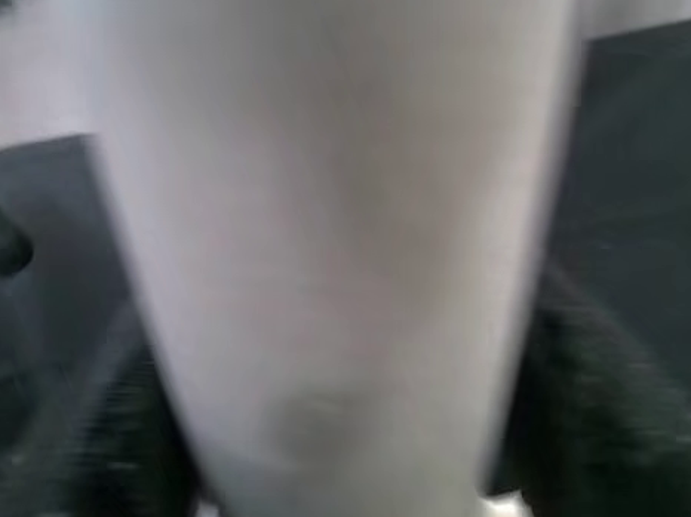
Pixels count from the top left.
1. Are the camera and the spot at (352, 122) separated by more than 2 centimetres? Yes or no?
Yes.
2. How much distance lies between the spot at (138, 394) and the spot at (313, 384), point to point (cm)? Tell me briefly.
Taking depth into account, the spot at (138, 394) and the spot at (313, 384) are 1.9 centimetres apart.
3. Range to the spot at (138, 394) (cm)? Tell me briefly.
From the lens, the spot at (138, 394) is about 6.1 centimetres away.
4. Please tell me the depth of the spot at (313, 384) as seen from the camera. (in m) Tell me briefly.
From the lens, the spot at (313, 384) is about 0.056 metres away.
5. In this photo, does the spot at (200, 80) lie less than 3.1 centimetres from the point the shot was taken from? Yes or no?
No.
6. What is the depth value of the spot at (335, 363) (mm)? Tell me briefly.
Along the camera's viewing axis, the spot at (335, 363) is 56 millimetres out.
